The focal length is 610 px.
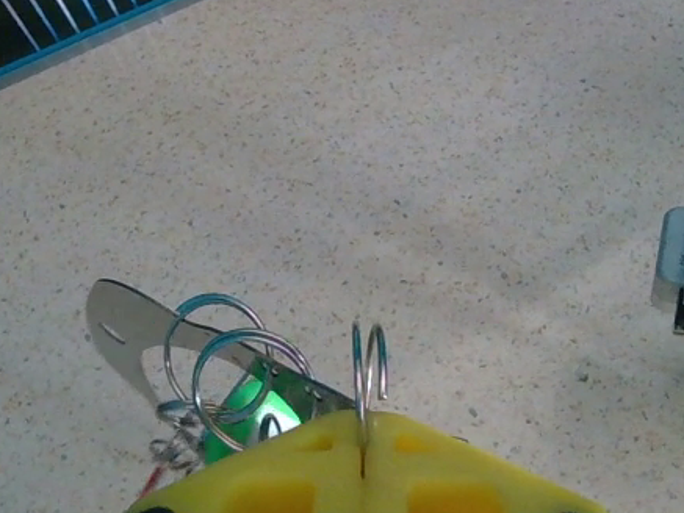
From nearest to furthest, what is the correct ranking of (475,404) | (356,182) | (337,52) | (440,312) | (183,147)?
(475,404) < (440,312) < (356,182) < (183,147) < (337,52)

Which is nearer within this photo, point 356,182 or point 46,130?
point 356,182

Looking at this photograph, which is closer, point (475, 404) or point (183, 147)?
point (475, 404)

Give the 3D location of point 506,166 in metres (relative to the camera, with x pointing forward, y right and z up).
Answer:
(0.405, 0.111, 0.061)

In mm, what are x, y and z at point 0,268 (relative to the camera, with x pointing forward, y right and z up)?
(408, -227, -8)

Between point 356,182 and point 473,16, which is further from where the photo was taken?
point 473,16

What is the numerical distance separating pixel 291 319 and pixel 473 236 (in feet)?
0.408

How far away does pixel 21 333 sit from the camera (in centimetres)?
38.4

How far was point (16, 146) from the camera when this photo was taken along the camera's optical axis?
0.457 meters

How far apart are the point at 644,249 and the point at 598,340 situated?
0.069m

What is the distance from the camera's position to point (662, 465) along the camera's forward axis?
1.022 feet

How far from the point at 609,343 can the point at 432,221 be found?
12.7cm

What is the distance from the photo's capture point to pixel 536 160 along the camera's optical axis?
0.405 m

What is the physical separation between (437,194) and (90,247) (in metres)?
0.234

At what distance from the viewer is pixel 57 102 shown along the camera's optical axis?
47.5cm

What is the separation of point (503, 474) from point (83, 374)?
1.131 feet

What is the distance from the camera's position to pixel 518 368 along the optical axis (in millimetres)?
342

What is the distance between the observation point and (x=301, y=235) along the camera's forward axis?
39.7 cm

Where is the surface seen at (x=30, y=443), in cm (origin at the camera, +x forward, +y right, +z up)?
(35.1, -17.6, -10.5)

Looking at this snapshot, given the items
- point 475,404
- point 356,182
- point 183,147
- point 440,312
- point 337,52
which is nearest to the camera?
point 475,404

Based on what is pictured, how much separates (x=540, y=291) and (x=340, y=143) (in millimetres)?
170

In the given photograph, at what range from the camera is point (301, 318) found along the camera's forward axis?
14.56 inches

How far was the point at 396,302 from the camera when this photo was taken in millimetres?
368
